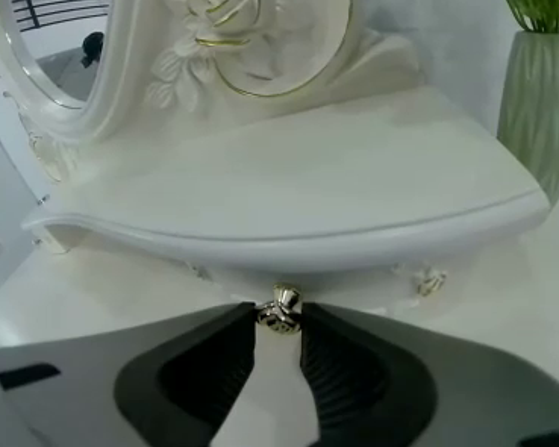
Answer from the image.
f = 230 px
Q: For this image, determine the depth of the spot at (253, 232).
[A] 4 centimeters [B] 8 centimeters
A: [B]
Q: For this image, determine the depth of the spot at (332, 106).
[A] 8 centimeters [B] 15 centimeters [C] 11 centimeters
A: [B]
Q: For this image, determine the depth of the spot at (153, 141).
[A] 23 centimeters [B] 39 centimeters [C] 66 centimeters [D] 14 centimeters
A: [A]
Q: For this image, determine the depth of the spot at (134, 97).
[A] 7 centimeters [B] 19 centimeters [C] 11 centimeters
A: [B]
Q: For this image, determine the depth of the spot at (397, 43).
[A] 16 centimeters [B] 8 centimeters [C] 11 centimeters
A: [C]
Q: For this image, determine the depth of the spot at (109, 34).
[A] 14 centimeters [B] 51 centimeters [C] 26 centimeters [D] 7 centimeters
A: [A]
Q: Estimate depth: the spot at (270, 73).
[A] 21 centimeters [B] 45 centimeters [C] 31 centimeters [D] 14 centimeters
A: [D]
